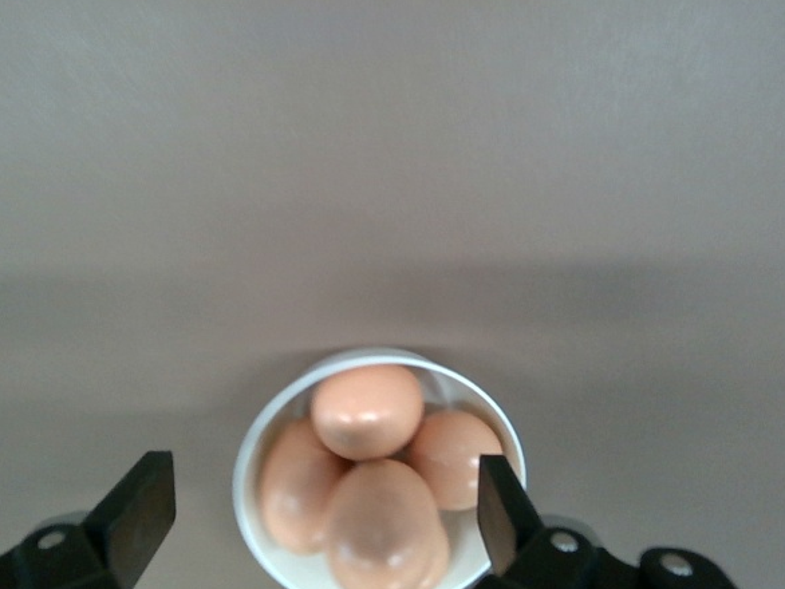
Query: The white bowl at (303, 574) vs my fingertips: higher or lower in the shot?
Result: In the shot, the white bowl at (303, 574) appears lower than the fingertips.
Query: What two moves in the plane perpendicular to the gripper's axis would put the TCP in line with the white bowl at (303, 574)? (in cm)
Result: Move the gripper 1.5cm to the left and 7.4cm down.
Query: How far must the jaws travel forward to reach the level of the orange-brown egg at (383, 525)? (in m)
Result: About 0.017m, forward only.
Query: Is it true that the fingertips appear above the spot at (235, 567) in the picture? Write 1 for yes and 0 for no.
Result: 1.
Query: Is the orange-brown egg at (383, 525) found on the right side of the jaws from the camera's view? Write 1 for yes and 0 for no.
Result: 1
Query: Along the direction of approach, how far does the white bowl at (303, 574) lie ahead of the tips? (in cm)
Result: It's 4.8cm.
